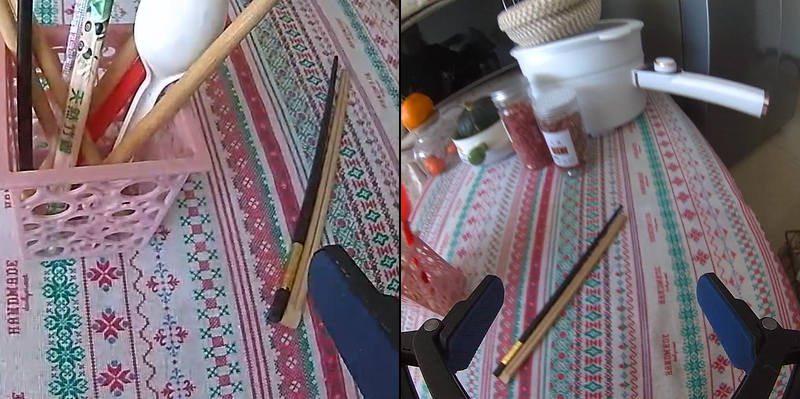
### Which is farther away in this picture, the spot at 86,174 or the pink basket at 98,206? Answer in a sentence.
Looking at the spot at 86,174 and the pink basket at 98,206, the one further back is the pink basket at 98,206.

### Find the depth of the spot at 51,160. Answer in a sentence.
The estimated depth of the spot at 51,160 from the camera is 7.4 inches.

### How far from the camera would you say the spot at 185,87 is? Answer in a sentence.
The z-distance from the camera to the spot at 185,87 is 6.2 inches.

### What is the direct line distance between the spot at 299,77 and the pink basket at 98,206? Answer in a sentence.
The direct distance between the spot at 299,77 and the pink basket at 98,206 works out to 9.4 inches.

### For this image, determine the depth of the spot at 110,52. Answer in a sentence.
From where the picture was taken, the spot at 110,52 is about 7.2 inches away.

### What's the camera's distance to the spot at 244,182? Answer in a sentence.
In camera coordinates, the spot at 244,182 has a depth of 11.2 inches.

### The spot at 299,77 further away than the spot at 87,216? (yes/no)
Yes.

### How far is it from the spot at 87,216 over to the spot at 86,174? Answer in a sentence.
As the crow flies, the spot at 87,216 to the spot at 86,174 is 1.8 inches.

